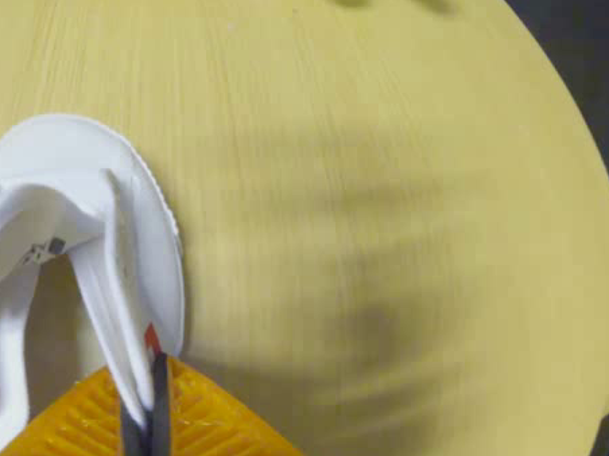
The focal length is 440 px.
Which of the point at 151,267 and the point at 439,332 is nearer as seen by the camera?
the point at 151,267

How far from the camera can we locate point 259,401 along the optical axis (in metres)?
0.191

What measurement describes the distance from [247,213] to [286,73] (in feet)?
0.361

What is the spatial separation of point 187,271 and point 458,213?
0.523 ft

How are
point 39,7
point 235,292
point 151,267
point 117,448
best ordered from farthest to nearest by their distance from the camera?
point 39,7 > point 235,292 > point 151,267 > point 117,448

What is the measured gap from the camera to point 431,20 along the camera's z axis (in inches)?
12.61

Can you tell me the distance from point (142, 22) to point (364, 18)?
165 millimetres

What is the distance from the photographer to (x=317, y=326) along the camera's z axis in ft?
0.689

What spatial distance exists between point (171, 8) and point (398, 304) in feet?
0.853

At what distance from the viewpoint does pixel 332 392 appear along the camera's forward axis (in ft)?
0.660

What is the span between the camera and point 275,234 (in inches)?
8.64

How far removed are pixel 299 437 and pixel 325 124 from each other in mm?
191

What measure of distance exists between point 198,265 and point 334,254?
0.224ft

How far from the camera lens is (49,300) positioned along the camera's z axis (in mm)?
174

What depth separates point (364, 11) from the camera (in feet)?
0.997

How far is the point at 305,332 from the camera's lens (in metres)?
0.207

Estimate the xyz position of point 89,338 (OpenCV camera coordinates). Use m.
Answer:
(-0.092, 0.059, 0.175)

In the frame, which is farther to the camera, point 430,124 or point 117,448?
point 430,124

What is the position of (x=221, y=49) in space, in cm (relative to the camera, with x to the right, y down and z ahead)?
(-4.6, -13.0, 25.7)

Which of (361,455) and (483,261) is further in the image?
(483,261)

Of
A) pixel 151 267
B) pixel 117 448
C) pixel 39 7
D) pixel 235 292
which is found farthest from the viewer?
pixel 39 7

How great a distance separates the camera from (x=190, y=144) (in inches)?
8.88

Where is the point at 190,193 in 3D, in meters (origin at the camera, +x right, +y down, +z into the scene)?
(-0.057, -0.020, 0.216)
